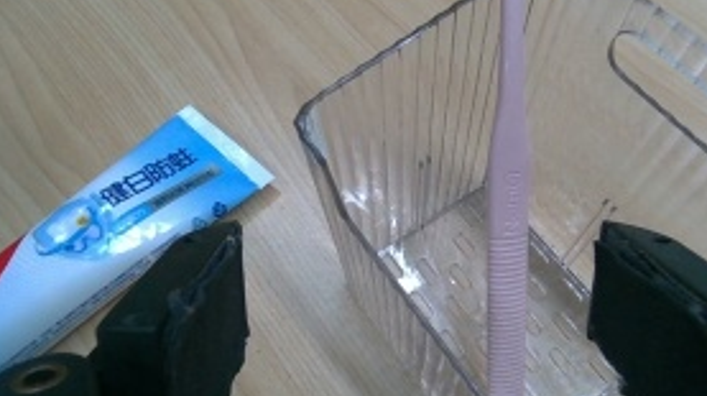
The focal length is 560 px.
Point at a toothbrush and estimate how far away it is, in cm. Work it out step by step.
Pixel: (509, 169)
Edges: (488, 175), (529, 175)
Apparent span = 529 - 488 = 41 px
Actual span ~ 1.2 cm
Depth = focal length * actual span / apparent span = 560 * 1.2 / 41 = 16.4 cm
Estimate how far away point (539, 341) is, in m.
0.22
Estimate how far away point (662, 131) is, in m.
0.15
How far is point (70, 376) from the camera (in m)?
0.07
